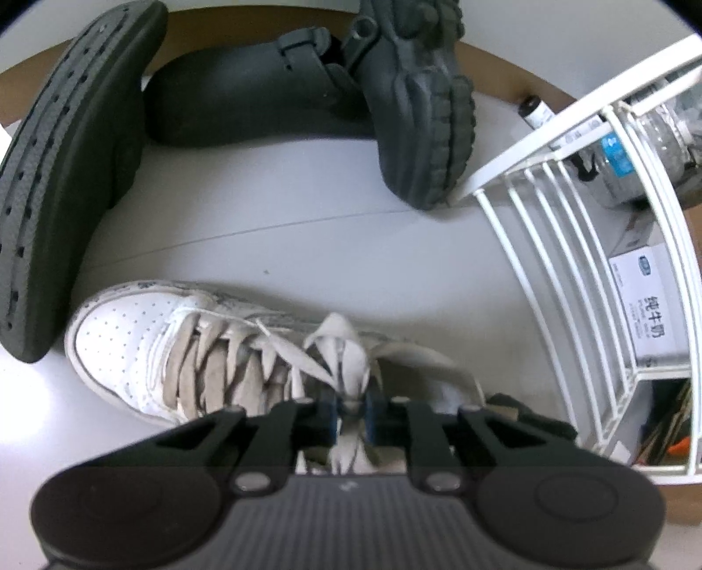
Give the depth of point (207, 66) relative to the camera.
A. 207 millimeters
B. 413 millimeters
A
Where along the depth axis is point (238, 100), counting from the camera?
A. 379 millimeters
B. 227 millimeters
B
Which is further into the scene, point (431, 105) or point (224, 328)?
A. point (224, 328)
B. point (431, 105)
B
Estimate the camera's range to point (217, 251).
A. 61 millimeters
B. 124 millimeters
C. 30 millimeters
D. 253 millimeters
D
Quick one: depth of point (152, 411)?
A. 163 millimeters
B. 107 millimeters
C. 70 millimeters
A
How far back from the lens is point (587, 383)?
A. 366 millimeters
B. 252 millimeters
A
